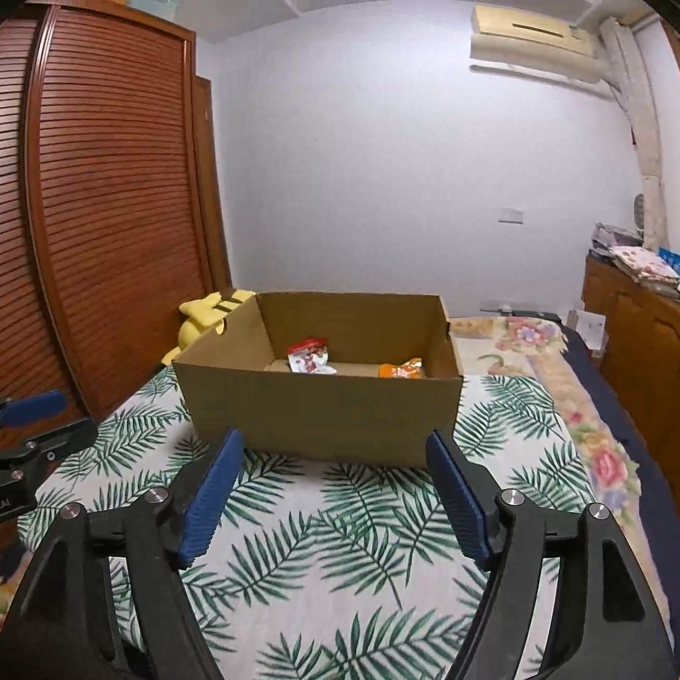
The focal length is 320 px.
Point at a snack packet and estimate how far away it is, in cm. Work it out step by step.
Location: (308, 355)
Edge pixels: (287, 355), (327, 355)
Apparent span = 327 - 287 = 40 px
True span ~ 6.8 cm
Distance from the camera = focal length * true span / apparent span = 320 * 6.8 / 40 = 54.4 cm
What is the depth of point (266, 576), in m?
0.23
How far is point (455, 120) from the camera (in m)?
1.49
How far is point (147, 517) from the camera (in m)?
0.07
